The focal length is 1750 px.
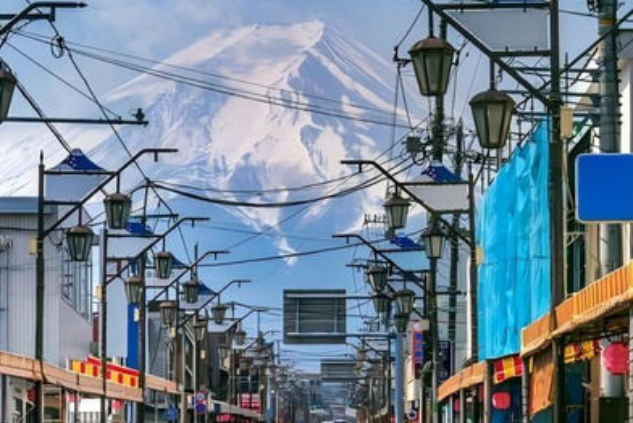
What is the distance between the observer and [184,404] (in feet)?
233

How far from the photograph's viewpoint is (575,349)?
3032 centimetres

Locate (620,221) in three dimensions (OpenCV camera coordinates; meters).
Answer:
(3.99, 0.14, 23.00)

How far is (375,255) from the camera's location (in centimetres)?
5962

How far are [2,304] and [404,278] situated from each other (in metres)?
15.8

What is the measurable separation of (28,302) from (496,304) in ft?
63.3

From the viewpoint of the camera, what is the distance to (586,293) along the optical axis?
2120 cm

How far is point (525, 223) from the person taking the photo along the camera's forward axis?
47.3 meters

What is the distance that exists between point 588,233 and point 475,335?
26.6 ft

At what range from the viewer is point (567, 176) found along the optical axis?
39.4 meters

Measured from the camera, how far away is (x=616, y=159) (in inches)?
905

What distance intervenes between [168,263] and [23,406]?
6.52 metres

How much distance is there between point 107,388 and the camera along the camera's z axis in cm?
5163

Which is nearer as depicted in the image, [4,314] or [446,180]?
[446,180]

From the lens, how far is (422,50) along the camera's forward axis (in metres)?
21.3

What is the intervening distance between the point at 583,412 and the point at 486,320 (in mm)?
18999

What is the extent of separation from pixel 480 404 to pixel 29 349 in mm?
21669

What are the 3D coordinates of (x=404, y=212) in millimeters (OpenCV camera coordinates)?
(2005, 20, 39905)

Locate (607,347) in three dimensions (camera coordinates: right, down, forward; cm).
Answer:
(423, 198, 2539)
